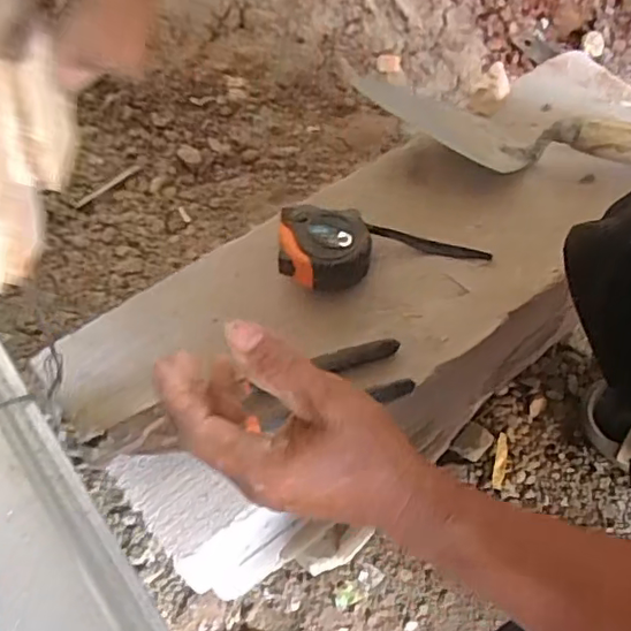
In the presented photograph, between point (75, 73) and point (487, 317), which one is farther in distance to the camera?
point (487, 317)

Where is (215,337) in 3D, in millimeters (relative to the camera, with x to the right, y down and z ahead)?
(-69, 20, 506)

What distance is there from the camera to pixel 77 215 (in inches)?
34.41

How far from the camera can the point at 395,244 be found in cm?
54.3

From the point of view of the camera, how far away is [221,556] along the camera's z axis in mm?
484

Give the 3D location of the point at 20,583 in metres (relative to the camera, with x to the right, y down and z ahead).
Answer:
(-0.137, 0.128, 0.320)

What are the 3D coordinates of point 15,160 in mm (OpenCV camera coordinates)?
(-101, -51, 254)

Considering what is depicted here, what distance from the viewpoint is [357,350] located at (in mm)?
484

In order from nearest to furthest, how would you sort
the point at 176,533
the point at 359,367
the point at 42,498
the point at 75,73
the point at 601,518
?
the point at 75,73 → the point at 42,498 → the point at 176,533 → the point at 359,367 → the point at 601,518

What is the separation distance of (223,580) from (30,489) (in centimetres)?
19.6

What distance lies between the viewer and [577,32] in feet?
3.165

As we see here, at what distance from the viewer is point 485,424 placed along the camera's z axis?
0.679m

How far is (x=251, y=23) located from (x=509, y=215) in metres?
0.622

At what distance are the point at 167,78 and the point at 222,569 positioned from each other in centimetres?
73.1

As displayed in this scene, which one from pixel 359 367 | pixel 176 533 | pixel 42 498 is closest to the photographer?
pixel 42 498

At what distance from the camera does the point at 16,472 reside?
0.354 m

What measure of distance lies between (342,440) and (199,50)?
86.1 centimetres

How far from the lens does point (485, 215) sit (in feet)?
1.857

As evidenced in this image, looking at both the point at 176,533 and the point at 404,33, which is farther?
the point at 404,33

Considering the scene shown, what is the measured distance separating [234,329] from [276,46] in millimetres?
809

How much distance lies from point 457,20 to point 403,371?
2.296 ft

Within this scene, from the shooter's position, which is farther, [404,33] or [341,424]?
[404,33]

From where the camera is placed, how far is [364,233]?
1.707ft
